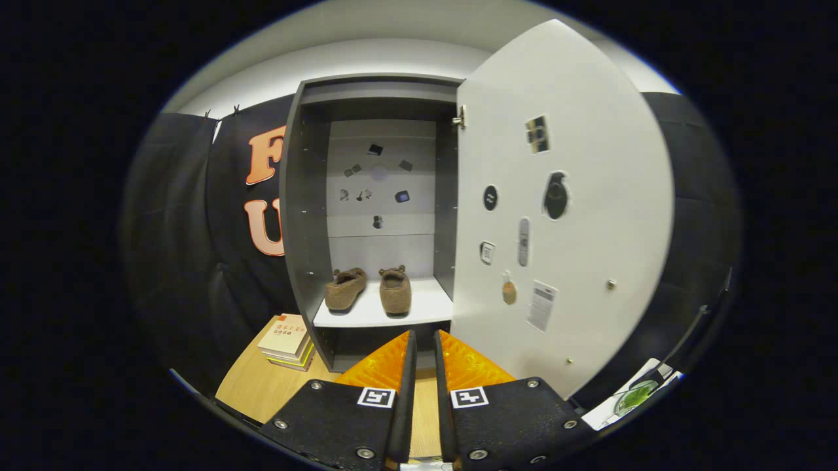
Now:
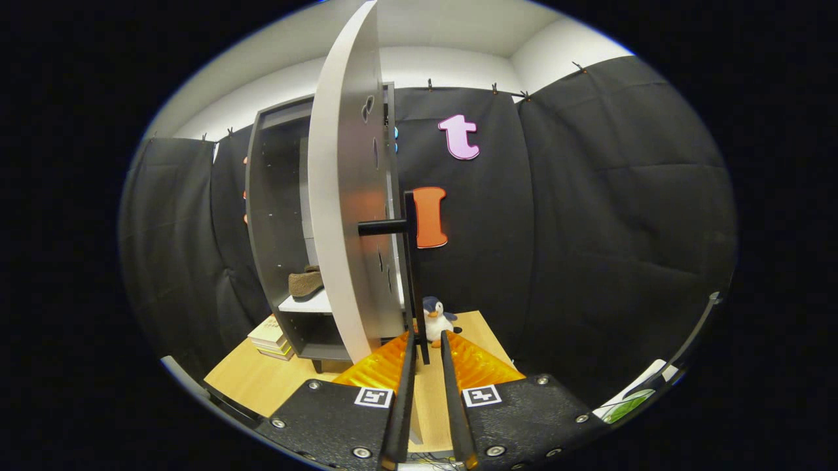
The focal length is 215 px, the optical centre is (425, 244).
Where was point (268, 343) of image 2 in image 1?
[285, 354]
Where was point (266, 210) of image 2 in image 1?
[300, 205]
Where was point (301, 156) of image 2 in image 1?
[331, 142]
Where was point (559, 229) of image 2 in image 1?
hidden
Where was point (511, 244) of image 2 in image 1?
hidden
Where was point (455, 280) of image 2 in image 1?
hidden
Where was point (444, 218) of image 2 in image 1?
hidden
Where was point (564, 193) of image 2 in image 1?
hidden
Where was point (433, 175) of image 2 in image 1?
hidden
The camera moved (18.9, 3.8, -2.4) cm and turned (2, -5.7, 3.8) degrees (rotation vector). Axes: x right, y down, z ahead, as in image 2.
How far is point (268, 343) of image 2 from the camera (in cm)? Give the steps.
Match in image 1: (285, 354)
Lens distortion: too large to triangulate
Depth ≈ 51.5 cm
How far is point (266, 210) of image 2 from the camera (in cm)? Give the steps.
Match in image 1: (300, 205)
Lens distortion: too large to triangulate
Depth ≈ 45.2 cm
